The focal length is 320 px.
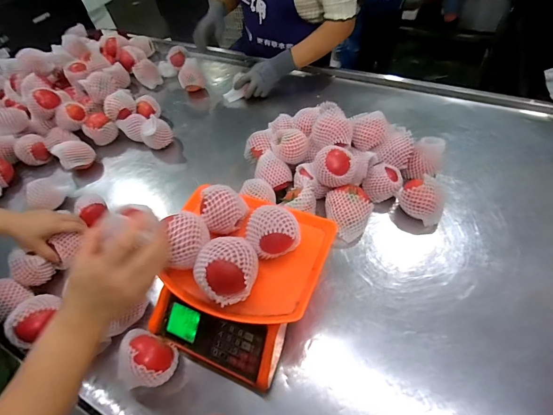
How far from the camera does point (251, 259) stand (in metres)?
0.480

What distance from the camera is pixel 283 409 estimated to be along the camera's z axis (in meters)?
0.496

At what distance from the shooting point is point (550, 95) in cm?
117.3

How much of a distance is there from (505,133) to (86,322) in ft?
3.202

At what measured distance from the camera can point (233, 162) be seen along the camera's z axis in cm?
85.2

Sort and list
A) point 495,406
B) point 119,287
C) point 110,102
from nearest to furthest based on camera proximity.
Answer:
point 119,287
point 495,406
point 110,102

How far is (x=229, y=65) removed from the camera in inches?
43.84

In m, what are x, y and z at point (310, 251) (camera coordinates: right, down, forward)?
(0.056, 0.072, 0.524)

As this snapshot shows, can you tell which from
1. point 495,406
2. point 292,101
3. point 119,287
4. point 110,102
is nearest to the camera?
point 119,287

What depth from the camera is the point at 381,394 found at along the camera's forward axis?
19.39 inches

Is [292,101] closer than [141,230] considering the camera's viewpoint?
No

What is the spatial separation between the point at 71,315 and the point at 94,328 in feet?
0.105

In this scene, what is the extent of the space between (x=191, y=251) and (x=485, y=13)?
2.242 meters

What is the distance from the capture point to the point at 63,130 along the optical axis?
88.0 centimetres

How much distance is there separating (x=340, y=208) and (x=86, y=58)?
39.67 inches

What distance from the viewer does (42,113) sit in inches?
33.32

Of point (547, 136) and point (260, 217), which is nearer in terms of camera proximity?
point (260, 217)

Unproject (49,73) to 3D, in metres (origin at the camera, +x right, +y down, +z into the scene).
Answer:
(-0.691, -0.406, 0.962)

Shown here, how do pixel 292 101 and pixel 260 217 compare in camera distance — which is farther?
pixel 292 101

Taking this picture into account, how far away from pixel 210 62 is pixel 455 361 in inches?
43.47

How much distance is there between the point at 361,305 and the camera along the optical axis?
58.6 cm

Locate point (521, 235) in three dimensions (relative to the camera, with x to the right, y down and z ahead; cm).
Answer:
(49.2, 5.5, 63.6)

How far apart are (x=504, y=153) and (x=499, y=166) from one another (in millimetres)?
53
